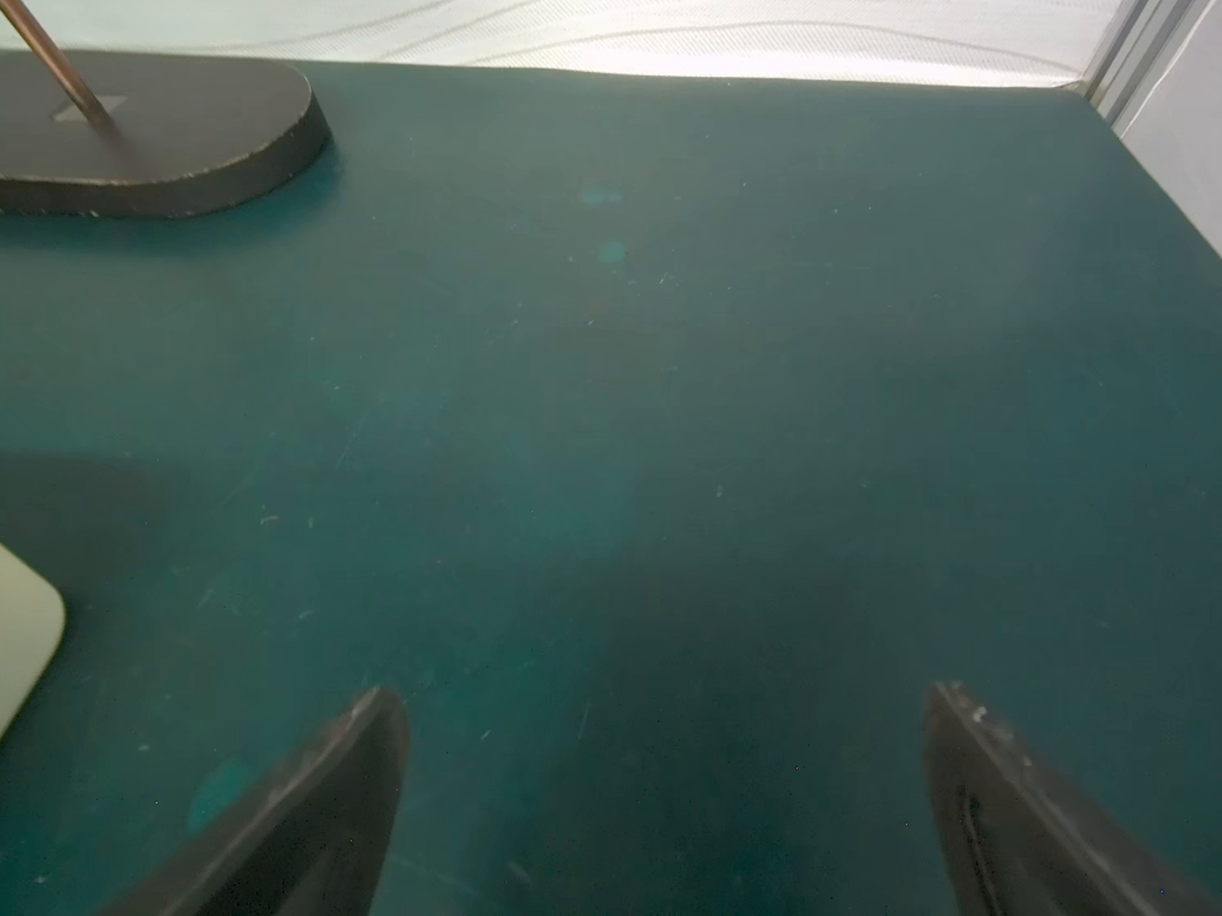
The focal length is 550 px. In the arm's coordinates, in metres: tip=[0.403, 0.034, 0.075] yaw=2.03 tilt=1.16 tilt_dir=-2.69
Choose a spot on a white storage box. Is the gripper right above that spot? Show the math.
White storage box: pixel (10, 614)
Spot straight below the gripper: (654, 794)
Offset right in the picture ≈ -0.171 m
Offset up in the picture ≈ 0.032 m
Picture right, in the arm's axes = (cos(yaw), sin(yaw)) = (cos(2.03), sin(2.03)) = (-0.443, 0.896)
Picture up, in the arm's axes = (-sin(yaw), cos(yaw)) = (-0.896, -0.443)
Move = offset right × picture right + offset up × picture up = -0.171 × (-0.443, 0.896) + 0.032 × (-0.896, -0.443) = (0.047, -0.167) m
New position = tip + move = (0.403, 0.034) + (0.047, -0.167) = (0.450, -0.133) m
Distance to move = √(0.047² + (-0.167)²) = 0.173 m
Lined up (within 0.02 m)? 0.173 ≥ 0.02, so no
